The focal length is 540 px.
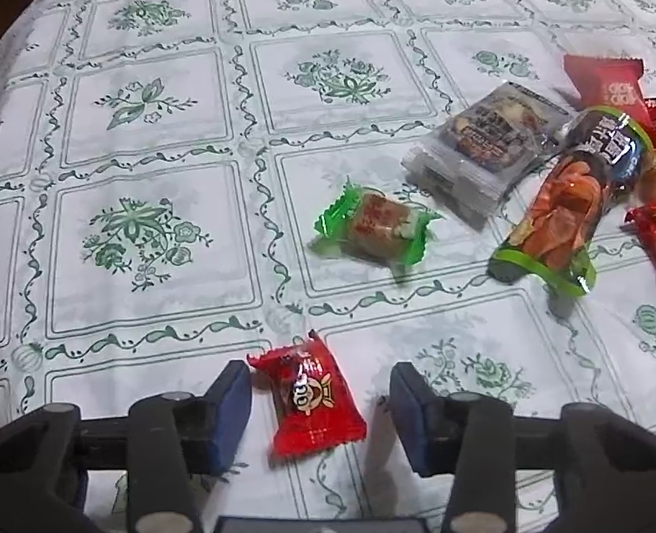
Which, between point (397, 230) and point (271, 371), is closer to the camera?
point (271, 371)

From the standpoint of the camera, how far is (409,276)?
0.205 m

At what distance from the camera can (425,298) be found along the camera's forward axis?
0.200 meters

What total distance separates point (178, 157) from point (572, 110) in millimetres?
210

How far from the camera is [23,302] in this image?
7.49 inches

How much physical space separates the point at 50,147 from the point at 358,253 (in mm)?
161

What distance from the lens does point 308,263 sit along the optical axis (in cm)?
20.6

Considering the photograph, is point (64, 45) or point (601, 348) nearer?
point (601, 348)

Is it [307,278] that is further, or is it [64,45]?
[64,45]

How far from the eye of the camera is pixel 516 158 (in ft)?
0.705

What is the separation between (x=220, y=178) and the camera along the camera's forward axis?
0.229 metres

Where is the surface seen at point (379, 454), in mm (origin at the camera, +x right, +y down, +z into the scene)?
(17, 61, 167)

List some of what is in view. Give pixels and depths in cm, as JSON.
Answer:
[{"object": "small red candy", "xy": [310, 401], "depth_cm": 16.1}, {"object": "green candy", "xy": [379, 225], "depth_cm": 20.1}]

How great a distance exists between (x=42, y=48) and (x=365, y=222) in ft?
0.793

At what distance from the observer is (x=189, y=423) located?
0.322 feet

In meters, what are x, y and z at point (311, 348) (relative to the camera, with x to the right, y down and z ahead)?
(-0.005, 0.026, 0.171)

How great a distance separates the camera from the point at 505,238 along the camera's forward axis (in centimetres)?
21.7

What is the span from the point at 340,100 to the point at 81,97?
139 millimetres
